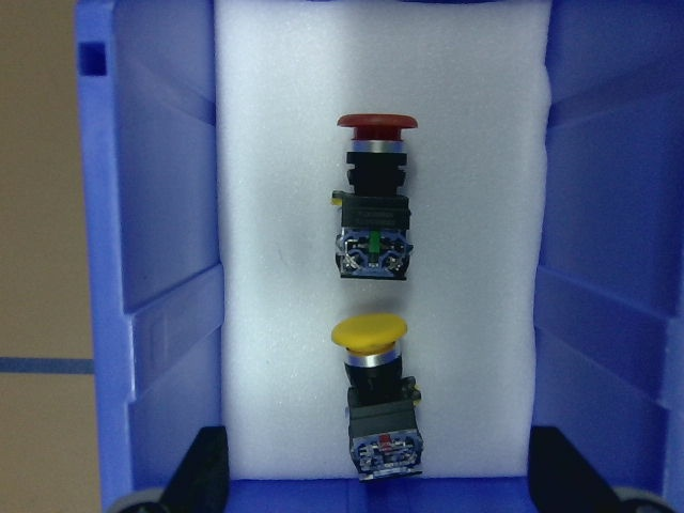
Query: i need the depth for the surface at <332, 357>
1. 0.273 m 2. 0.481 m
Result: 1
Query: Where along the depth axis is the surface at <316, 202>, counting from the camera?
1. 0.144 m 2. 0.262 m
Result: 2
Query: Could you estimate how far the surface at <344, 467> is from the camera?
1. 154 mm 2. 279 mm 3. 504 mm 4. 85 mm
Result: 2
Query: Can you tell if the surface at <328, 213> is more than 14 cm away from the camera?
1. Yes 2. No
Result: 1
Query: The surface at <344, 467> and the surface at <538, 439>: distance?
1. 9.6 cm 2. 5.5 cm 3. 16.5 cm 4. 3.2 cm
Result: 3
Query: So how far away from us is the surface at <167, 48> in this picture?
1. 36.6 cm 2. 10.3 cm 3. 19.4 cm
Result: 3
